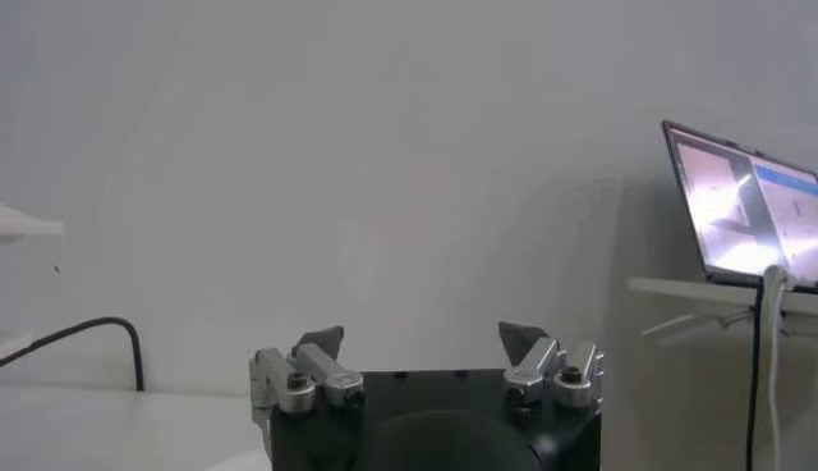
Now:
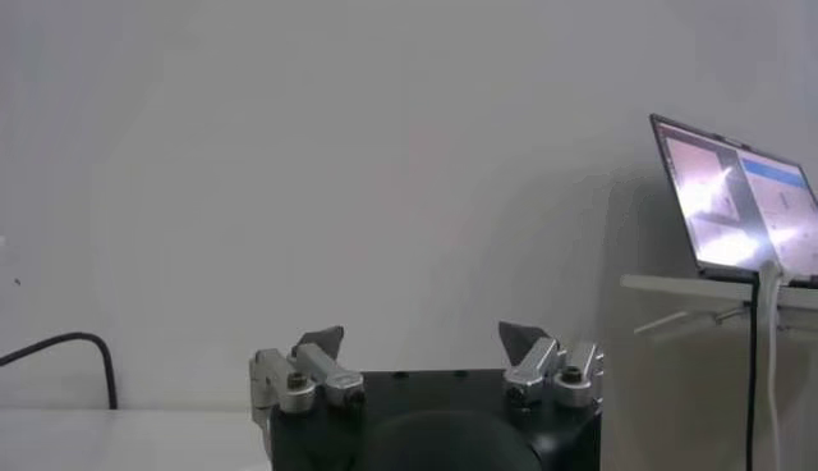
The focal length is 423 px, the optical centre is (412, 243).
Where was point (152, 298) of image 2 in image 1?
[177, 287]
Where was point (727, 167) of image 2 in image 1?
[740, 173]
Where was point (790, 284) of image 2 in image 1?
[794, 290]
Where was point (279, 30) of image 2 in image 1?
[302, 33]
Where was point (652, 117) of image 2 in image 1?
[664, 123]
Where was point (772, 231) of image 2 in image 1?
[783, 237]
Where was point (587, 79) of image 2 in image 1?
[600, 85]
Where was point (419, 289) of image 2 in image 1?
[431, 286]
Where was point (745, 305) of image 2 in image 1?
[751, 309]
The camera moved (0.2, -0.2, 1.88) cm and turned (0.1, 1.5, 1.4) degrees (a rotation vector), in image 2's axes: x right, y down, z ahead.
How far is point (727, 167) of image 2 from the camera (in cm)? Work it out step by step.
In image 1: (740, 173)
Lens distortion: small
With the camera's turn undone = (740, 173) rotated by (-0.1, -1.5, -1.4) degrees = (721, 167)
Shift in x = 721 - 727 = -6 px, too small to triangulate
Depth by eye: about 66.3 cm
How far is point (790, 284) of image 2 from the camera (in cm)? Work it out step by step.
In image 1: (794, 290)
Lens distortion: small
With the camera's turn undone = (794, 290) rotated by (-0.1, -1.5, -1.4) degrees = (775, 281)
Shift in x = 775 - 790 = -15 px
Pixels from centre = 775 - 412 = 363 px
Depth = (focal length * move right - pixels from centre * move ahead) / shift = (423 * 0.2 - 363 * 1.88) / (-15) = (84.6 - 682.44) / (-15) = -597.84 / (-15) = 39.9 cm
